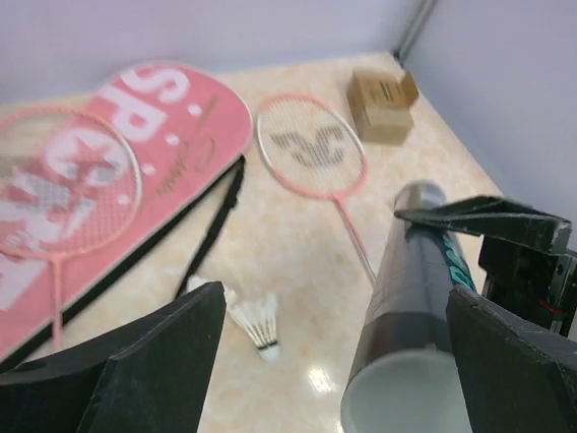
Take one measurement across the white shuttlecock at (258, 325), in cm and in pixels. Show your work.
Physical span ≈ 8.0 cm
Endpoints: (252, 301), (268, 360)
Apparent span = √((268 - 252)² + (360 - 301)²) = 61 px
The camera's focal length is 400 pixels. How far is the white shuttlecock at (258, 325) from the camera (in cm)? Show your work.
Depth = focal length × physical span / apparent span = 400 × 8.0 / 61 = 52.5 cm
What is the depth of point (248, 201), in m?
0.63
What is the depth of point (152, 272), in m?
0.53
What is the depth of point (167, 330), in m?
0.10
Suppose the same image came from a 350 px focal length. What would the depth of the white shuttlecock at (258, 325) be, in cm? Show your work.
Depth = focal length × physical span / apparent span = 350 × 8.0 / 61 = 45.9 cm
